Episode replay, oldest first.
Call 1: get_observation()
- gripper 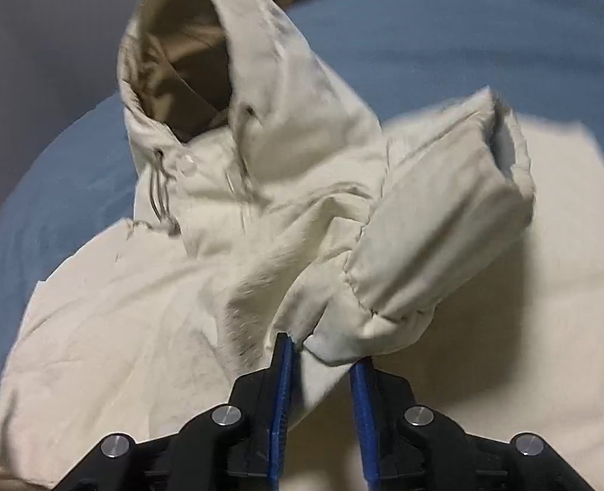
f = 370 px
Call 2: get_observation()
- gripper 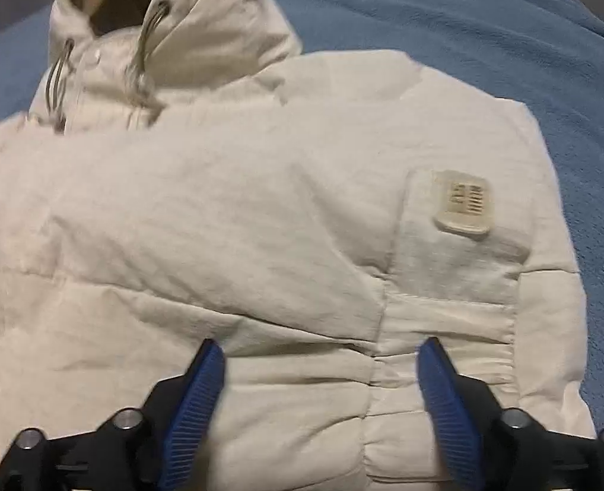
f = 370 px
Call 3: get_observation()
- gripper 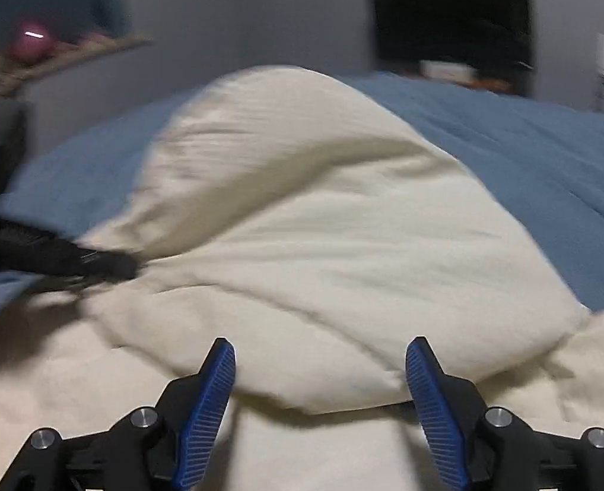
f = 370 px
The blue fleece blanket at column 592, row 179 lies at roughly 31 cm from the camera.
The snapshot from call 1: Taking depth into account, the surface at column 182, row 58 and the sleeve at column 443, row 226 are 39 cm apart.
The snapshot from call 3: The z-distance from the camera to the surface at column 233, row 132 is 21 cm.
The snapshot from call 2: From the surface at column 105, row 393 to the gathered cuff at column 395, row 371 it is 9 cm.
